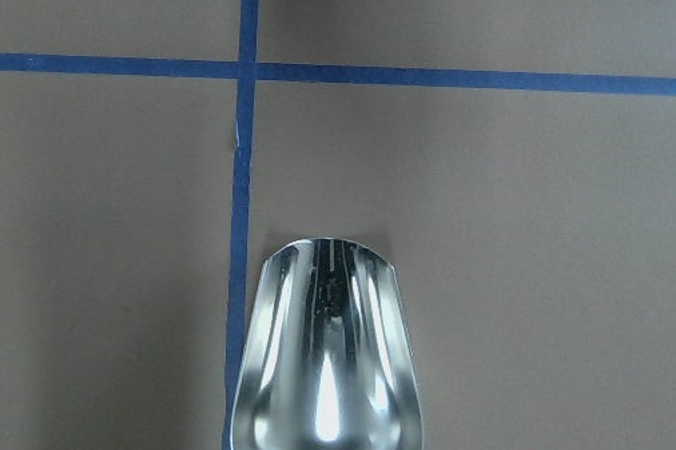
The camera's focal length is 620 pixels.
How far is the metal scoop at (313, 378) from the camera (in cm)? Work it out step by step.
Physical size ≈ 9.4 cm
Edges: (239, 378), (414, 378)
Apparent size = 414 - 239 = 175 px
Depth = focal length × physical size / apparent size = 620 × 9.4 / 175 = 33.3 cm
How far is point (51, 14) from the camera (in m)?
0.354
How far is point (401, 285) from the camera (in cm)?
35.2
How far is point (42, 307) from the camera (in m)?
0.352
